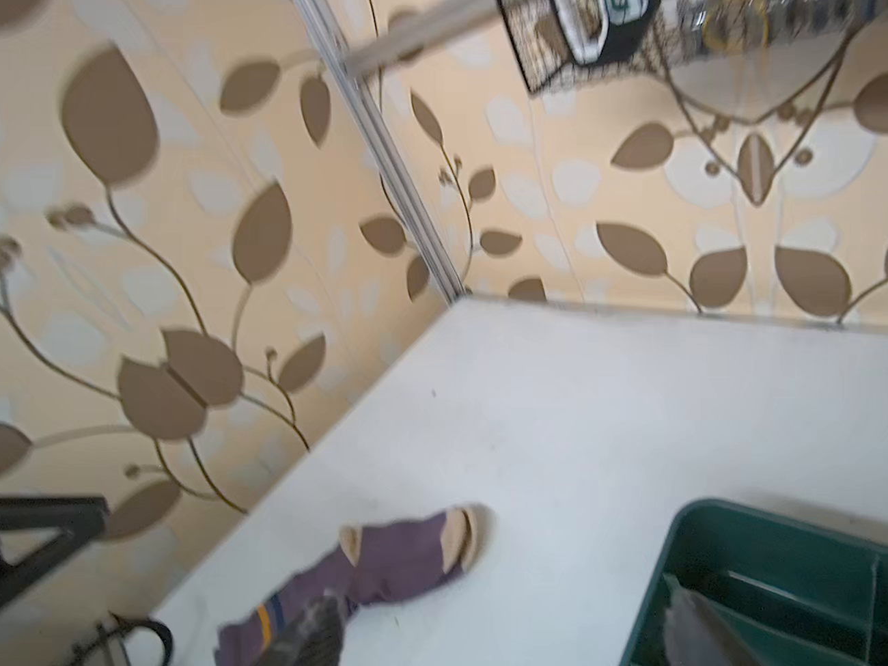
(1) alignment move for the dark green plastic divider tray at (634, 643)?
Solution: Right by 8.4 cm, down by 19.3 cm
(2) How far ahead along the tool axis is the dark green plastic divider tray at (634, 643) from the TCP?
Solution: 12.1 cm
